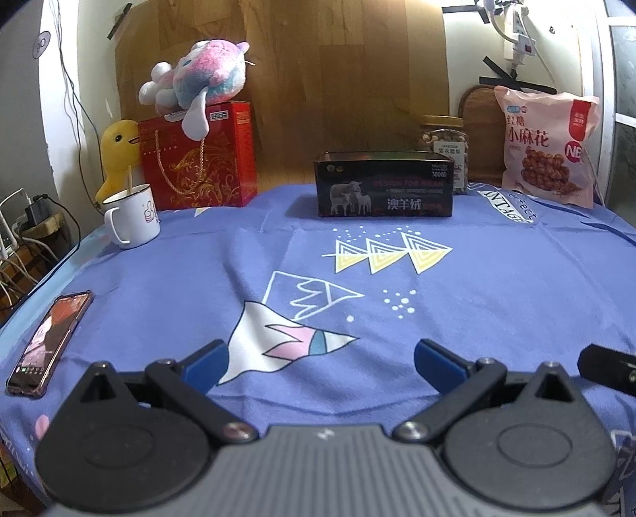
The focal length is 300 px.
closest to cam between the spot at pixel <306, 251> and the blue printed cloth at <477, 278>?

The blue printed cloth at <477, 278>

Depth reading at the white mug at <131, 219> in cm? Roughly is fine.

38 cm

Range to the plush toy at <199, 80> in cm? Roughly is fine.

38 cm

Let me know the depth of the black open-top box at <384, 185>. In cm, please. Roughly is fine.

41 cm

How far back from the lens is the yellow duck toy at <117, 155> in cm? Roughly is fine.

45 cm

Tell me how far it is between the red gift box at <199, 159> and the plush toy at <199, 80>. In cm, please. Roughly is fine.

15 cm

